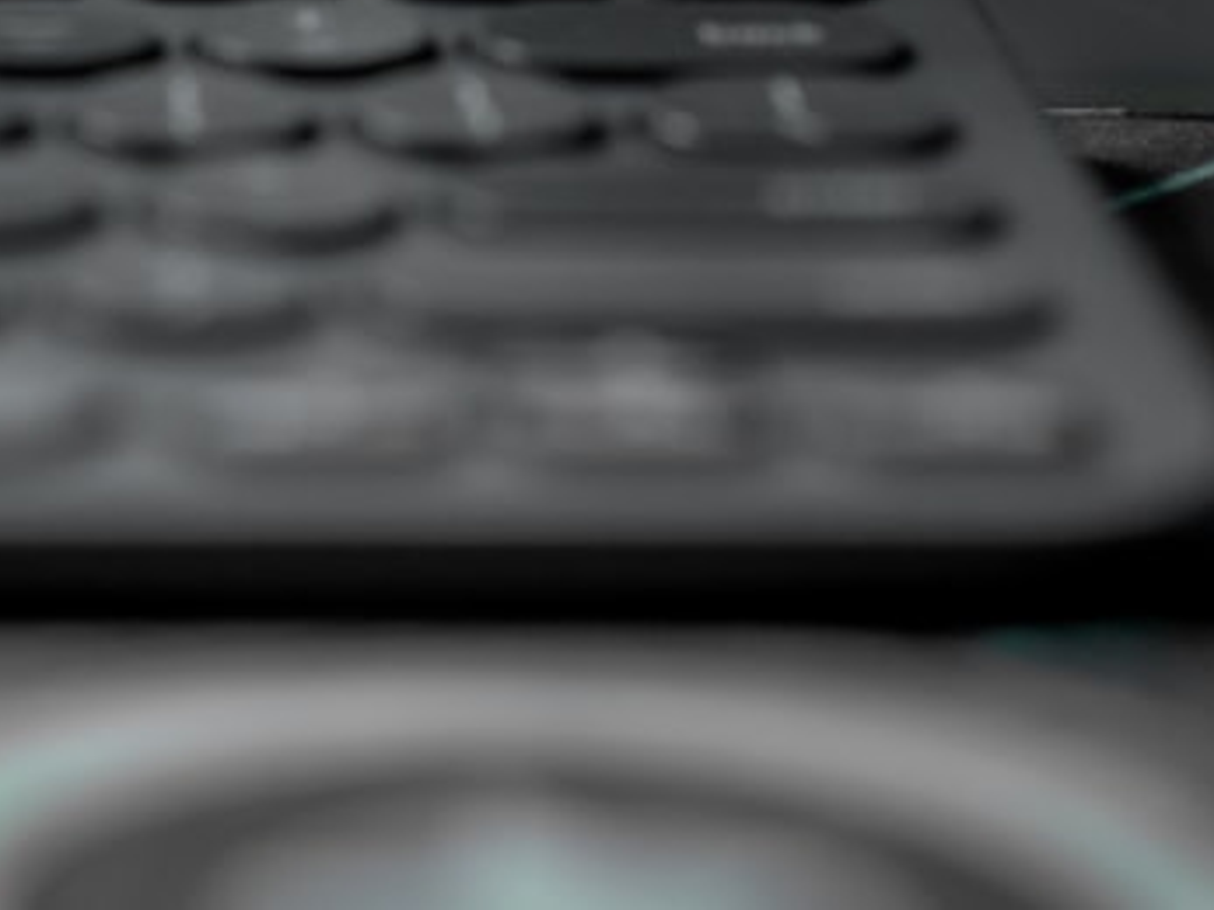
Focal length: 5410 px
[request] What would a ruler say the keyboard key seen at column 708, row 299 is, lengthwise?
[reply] 39 millimeters
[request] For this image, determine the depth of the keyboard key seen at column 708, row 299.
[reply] 314 millimeters
